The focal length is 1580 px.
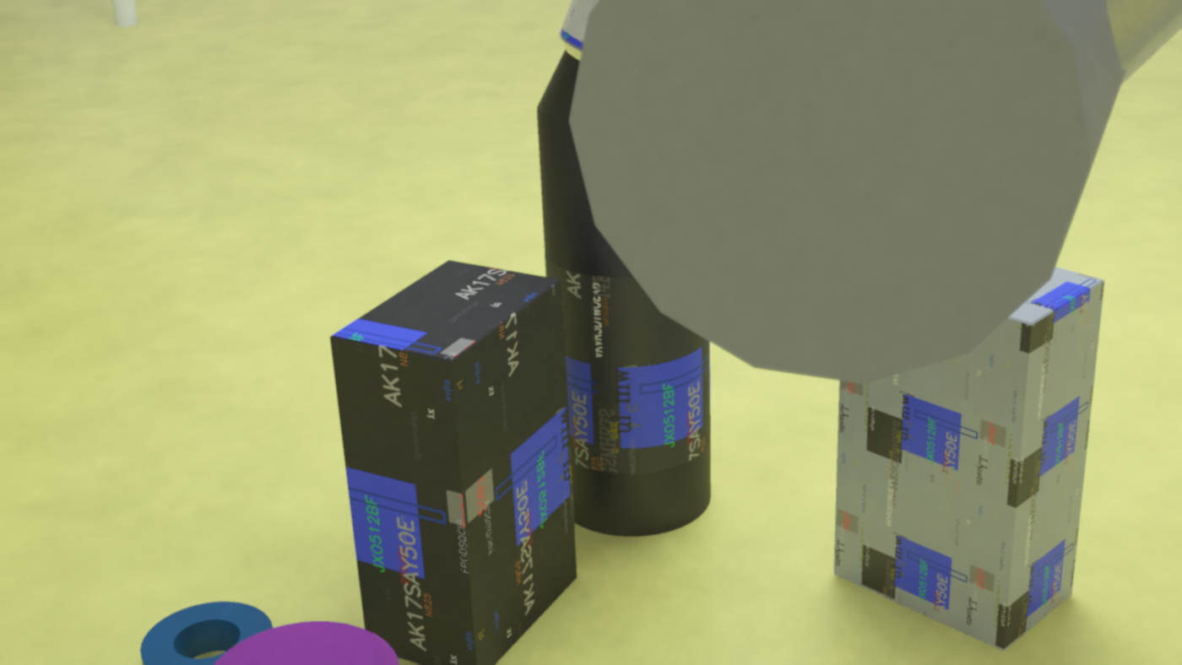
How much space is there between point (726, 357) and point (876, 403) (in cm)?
30.7

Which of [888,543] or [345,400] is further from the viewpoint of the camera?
[888,543]

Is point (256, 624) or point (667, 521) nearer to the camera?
point (256, 624)

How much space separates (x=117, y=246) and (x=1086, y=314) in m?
0.851

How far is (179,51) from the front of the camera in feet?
6.200

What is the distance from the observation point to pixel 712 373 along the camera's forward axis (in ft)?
3.452

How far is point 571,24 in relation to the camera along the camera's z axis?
60.7 centimetres

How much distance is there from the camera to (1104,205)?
130.5 cm

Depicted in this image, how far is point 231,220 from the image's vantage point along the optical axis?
4.444ft

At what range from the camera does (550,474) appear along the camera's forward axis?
0.789 m

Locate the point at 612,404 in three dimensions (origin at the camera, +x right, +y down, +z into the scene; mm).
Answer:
(11, 38, 839)

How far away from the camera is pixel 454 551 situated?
73.1 centimetres

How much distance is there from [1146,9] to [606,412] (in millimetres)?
527

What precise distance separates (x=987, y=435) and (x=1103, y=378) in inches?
12.99

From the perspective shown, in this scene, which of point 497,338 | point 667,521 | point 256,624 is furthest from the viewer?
point 667,521

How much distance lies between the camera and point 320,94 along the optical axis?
1.700m

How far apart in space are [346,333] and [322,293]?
0.495 m

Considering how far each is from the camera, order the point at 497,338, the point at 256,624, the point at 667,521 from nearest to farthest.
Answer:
the point at 497,338 → the point at 256,624 → the point at 667,521

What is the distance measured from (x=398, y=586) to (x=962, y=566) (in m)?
0.272

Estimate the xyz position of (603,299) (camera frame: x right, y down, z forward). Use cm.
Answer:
(0.6, -1.7, 81.5)

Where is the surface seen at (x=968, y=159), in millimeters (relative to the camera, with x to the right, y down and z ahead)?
(72, -33, 302)

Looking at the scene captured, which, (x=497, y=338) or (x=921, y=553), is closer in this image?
(x=497, y=338)

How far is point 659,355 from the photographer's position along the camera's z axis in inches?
32.64
